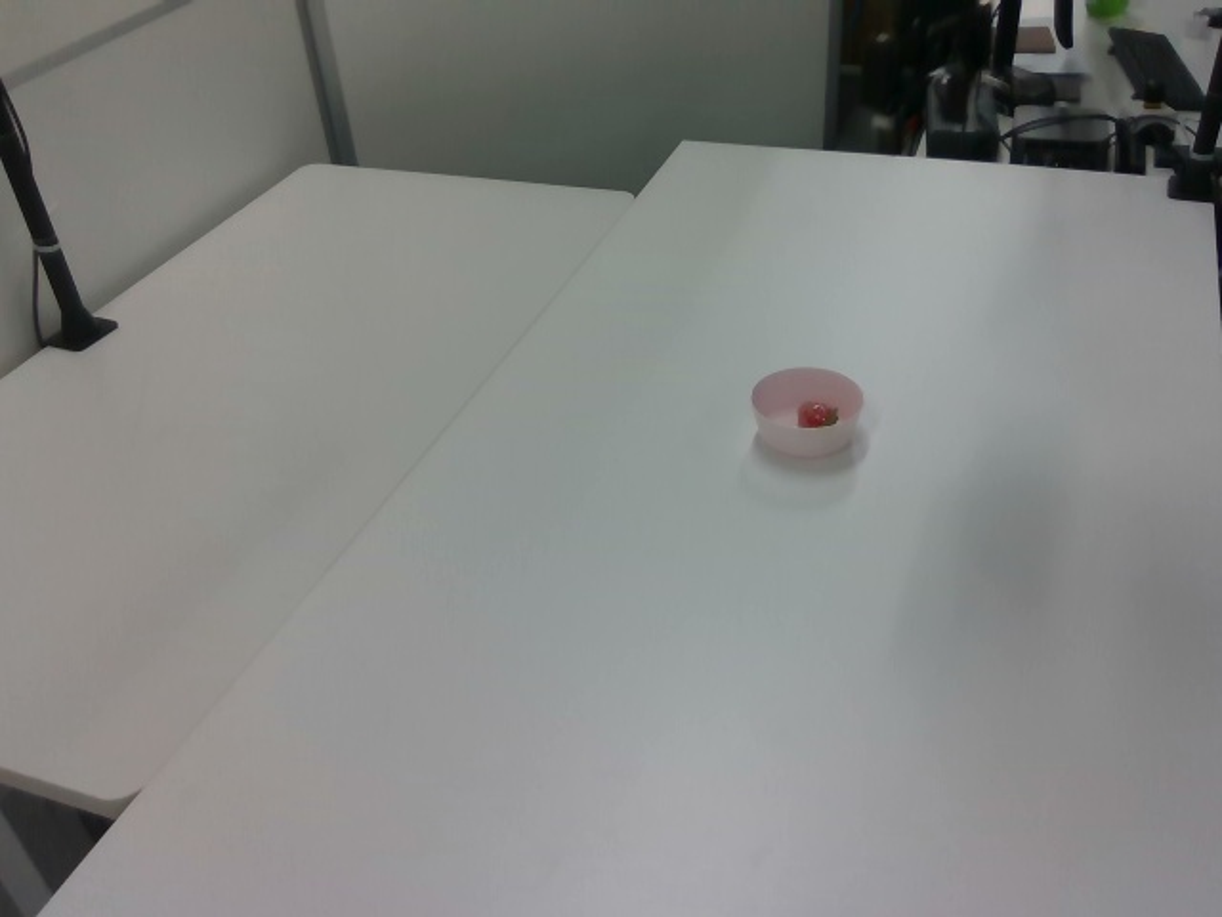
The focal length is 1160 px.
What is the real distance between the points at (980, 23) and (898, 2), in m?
0.098
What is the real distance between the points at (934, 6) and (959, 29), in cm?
5.2
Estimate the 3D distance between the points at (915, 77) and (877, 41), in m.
0.048
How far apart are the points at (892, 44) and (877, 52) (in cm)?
1.6
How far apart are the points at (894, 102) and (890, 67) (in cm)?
3.8
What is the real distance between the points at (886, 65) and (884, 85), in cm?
1.5
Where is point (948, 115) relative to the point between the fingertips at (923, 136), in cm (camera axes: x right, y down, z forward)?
2.9, -2.5, 2.2
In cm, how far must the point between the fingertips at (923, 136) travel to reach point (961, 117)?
4.5
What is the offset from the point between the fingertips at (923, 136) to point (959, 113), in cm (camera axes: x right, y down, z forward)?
3.6, -2.4, 1.2
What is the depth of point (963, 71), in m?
1.024
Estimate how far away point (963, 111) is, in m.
1.049
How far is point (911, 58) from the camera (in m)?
0.973
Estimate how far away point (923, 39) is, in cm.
96.6
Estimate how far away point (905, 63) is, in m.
0.987
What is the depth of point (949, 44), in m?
0.992
